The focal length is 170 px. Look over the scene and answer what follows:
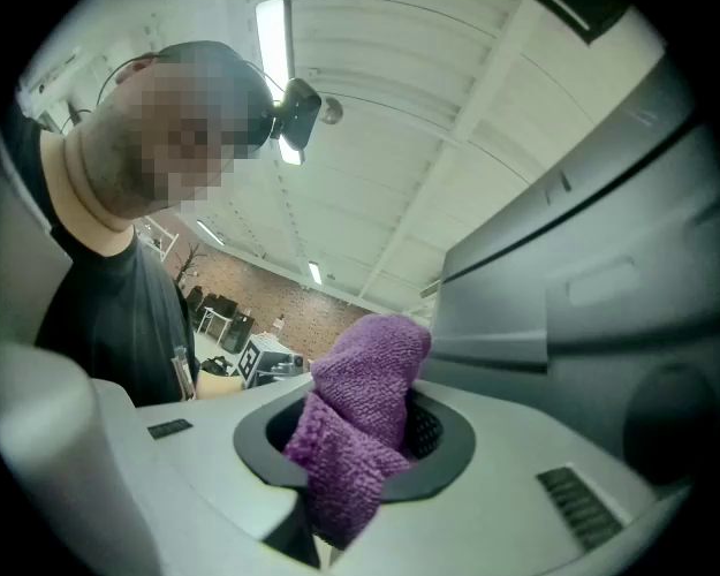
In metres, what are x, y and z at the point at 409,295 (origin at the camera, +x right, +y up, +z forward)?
(1.176, -0.179, 4.059)

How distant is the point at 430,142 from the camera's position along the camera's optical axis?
3.530ft

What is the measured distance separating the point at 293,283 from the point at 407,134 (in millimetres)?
4306

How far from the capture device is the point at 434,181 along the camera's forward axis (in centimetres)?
128.8

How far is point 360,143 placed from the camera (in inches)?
50.49

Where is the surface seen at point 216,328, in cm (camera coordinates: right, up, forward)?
(-388.2, -111.5, 386.7)

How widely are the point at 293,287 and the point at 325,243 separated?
2009 mm

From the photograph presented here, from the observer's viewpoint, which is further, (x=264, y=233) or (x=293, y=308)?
(x=293, y=308)

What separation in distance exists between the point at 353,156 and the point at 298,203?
47.84 inches

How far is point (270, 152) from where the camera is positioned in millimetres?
1563

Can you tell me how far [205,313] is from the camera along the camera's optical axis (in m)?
3.782

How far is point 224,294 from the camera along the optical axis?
4.065 m

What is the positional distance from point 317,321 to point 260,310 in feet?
5.043

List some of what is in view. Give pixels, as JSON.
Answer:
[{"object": "cloth", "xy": [363, 422]}]

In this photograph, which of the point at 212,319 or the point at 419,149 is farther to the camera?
the point at 212,319

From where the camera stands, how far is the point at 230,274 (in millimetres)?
4245

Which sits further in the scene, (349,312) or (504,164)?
(349,312)

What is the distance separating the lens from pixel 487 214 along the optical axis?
144.6 cm
